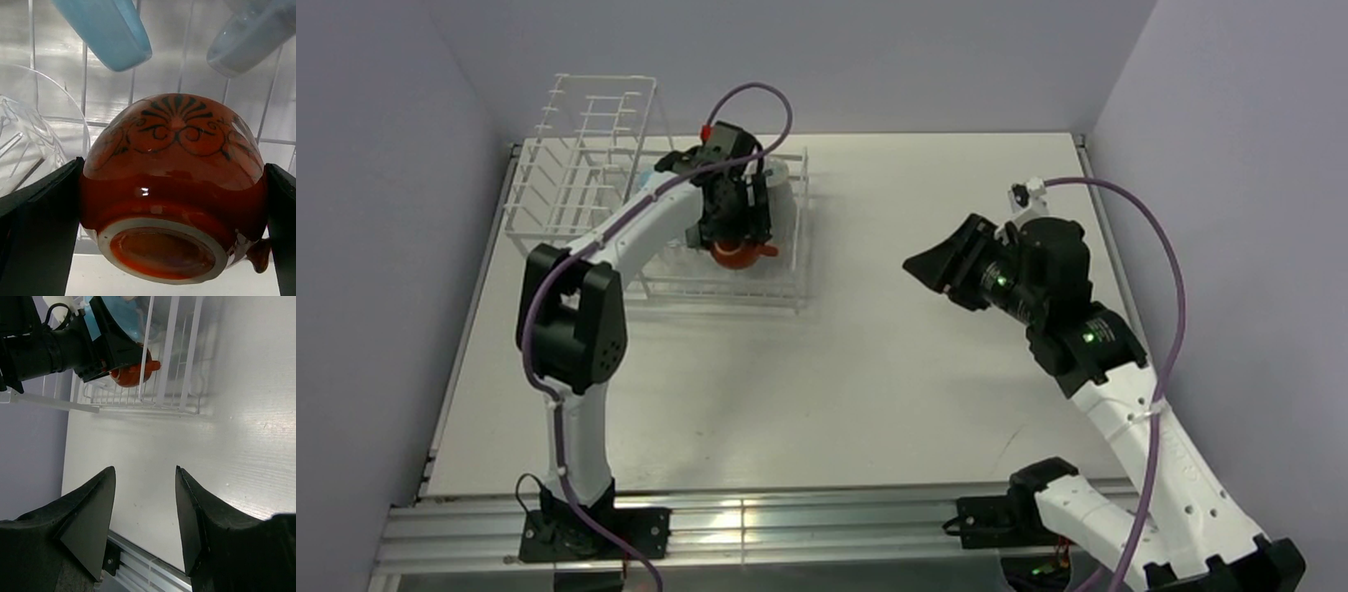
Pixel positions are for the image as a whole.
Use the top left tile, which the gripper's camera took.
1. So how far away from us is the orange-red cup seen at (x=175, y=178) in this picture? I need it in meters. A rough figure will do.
About 0.10 meters
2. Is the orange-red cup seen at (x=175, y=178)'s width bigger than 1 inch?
Yes
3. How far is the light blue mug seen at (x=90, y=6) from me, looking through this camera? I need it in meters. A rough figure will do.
About 0.08 meters
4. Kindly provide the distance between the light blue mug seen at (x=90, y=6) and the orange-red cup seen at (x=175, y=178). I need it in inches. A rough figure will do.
About 2 inches
